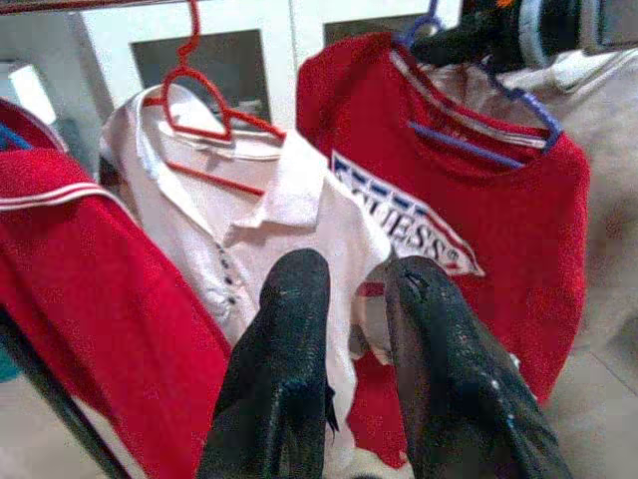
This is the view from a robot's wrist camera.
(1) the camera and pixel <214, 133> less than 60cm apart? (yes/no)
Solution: yes
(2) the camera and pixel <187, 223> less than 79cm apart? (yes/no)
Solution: yes
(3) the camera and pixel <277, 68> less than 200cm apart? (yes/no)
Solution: yes
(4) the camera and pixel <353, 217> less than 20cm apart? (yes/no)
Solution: no
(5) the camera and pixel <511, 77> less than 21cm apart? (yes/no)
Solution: no
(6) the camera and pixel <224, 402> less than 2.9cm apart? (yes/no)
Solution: no
